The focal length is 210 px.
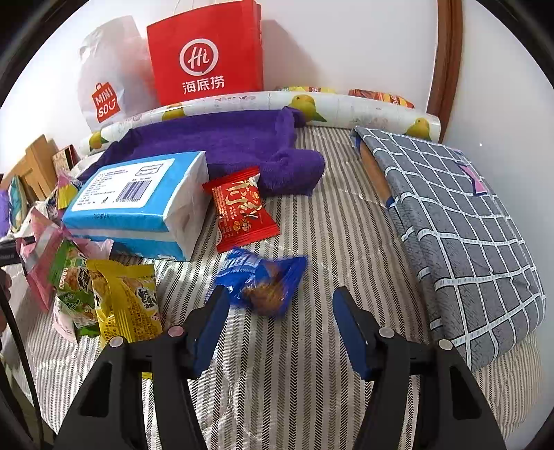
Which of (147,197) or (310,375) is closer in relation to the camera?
(310,375)

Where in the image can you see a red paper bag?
(204, 55)

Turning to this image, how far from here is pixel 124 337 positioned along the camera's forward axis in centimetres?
6.2

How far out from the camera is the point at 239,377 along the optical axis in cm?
11.0

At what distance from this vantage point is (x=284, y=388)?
106 millimetres

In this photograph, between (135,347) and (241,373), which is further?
(241,373)

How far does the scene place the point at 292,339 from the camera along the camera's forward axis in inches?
5.03

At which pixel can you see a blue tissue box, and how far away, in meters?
(138, 200), 0.132 meters

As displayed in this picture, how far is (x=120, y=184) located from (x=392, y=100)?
543 millimetres

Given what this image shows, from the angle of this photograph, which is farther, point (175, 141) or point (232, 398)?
point (175, 141)

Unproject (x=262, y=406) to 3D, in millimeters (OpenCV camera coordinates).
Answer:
(-12, 104, 98)

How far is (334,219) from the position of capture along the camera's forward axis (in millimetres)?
200

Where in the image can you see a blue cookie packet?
[261, 283]

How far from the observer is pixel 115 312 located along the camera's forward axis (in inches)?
3.30

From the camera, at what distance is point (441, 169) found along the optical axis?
227 millimetres

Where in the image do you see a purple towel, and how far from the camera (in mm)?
[225, 145], 298 mm

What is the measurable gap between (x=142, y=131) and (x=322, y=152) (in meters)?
0.36

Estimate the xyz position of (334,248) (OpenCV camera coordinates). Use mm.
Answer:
(45, 11, 178)

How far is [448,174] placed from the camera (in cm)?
22.2

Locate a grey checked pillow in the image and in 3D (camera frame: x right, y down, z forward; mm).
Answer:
(456, 221), at (175, -14, 159)

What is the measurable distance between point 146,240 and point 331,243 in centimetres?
15.4

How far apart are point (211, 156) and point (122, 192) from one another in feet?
0.53

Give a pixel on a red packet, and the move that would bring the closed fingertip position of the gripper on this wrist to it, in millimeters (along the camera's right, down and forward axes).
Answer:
(242,207), offset (-34, -60, 44)
